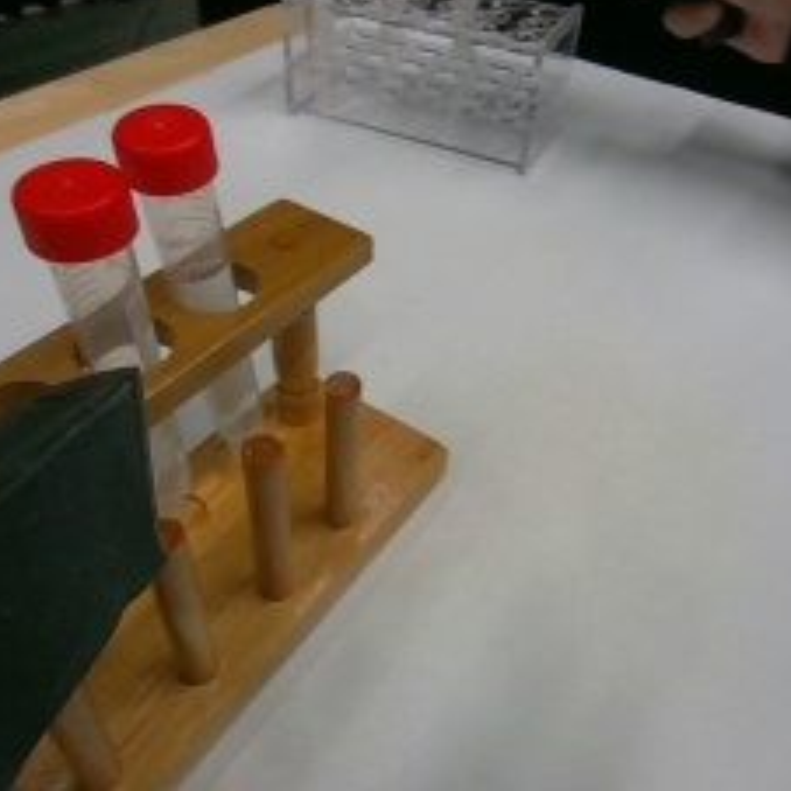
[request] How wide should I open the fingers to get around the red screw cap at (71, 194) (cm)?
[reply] I'd put it at 2.0 cm.
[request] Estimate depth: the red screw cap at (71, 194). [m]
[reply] Around 0.140 m.
